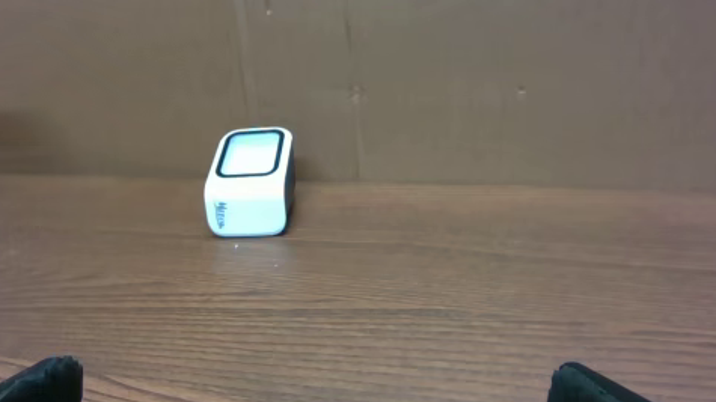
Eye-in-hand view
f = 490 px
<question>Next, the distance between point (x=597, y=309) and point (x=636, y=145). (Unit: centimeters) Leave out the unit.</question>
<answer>25.6</answer>
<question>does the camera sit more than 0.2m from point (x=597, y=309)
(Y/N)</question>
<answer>Y</answer>
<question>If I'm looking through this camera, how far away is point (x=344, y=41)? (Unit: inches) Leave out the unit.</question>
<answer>23.1</answer>
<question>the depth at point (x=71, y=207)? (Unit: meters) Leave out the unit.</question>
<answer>0.645</answer>
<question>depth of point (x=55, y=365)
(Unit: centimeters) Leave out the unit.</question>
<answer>8.3</answer>
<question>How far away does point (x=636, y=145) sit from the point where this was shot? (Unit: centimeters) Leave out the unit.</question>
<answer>56.6</answer>
